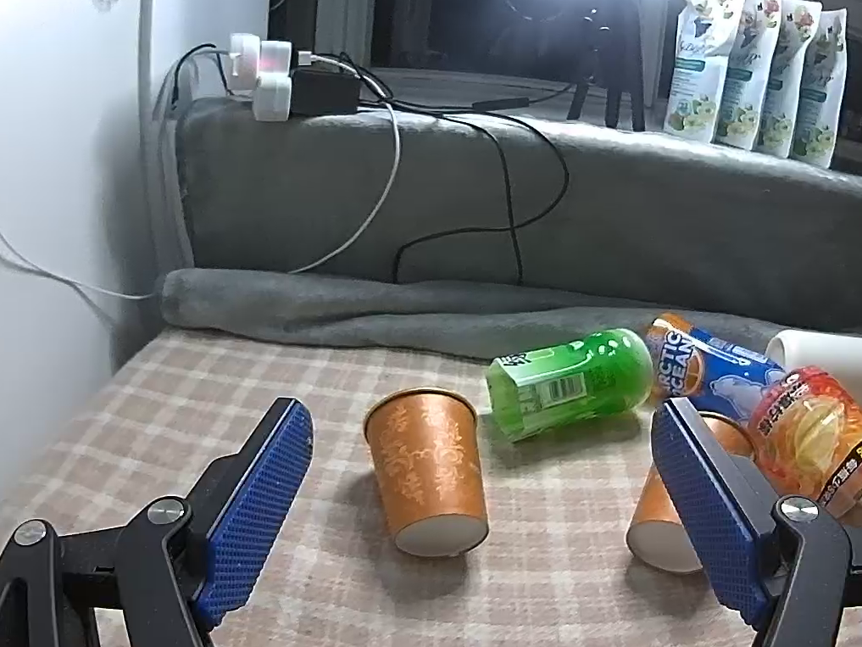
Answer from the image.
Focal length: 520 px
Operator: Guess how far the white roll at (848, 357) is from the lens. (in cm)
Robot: 36.9 cm
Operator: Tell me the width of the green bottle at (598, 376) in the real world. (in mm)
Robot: 57 mm
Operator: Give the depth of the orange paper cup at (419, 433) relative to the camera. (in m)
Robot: 0.280 m
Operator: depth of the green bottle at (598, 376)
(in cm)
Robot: 36.3 cm
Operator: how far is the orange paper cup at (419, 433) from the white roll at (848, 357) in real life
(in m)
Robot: 0.364 m
